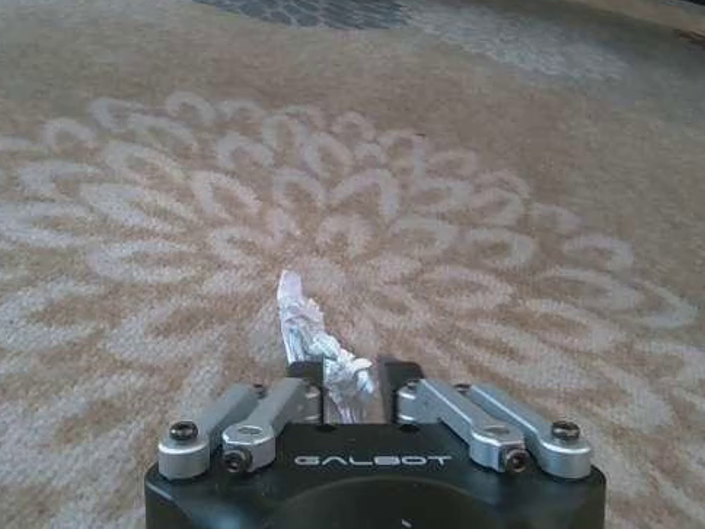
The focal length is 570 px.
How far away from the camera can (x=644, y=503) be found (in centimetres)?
23.1

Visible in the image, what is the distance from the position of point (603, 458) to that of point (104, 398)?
0.203 m

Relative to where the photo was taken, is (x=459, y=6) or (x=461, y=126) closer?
(x=461, y=126)

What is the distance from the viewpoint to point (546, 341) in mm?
296

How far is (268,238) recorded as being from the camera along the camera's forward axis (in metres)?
0.313

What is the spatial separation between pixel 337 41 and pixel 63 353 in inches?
19.55

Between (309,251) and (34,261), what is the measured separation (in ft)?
0.446

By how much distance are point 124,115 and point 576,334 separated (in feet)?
1.053

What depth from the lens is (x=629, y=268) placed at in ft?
1.215

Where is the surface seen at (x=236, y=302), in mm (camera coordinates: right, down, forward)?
(-55, 18, 268)

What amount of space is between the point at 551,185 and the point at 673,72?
0.541m

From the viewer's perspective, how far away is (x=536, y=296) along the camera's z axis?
1.063ft

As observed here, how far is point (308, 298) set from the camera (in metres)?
0.281

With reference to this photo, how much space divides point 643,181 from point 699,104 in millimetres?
325

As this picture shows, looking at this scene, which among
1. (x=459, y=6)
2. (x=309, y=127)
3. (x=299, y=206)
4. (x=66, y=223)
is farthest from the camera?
(x=459, y=6)

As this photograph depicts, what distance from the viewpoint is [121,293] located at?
0.838ft

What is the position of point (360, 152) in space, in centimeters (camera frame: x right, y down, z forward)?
(0.6, -8.3, 41.9)

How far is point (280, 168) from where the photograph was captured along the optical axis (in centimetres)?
37.6

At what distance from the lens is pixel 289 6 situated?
0.694 metres

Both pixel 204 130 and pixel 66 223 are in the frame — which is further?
pixel 204 130

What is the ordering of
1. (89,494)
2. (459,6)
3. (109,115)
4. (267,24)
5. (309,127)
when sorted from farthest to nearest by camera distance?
1. (459,6)
2. (267,24)
3. (309,127)
4. (109,115)
5. (89,494)

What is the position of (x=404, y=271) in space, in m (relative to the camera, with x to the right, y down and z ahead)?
(0.028, 0.004, 0.316)
